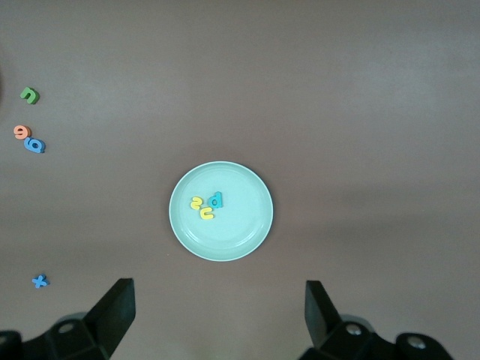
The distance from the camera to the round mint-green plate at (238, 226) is 0.582 m.
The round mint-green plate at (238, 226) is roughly 0.199 m across.
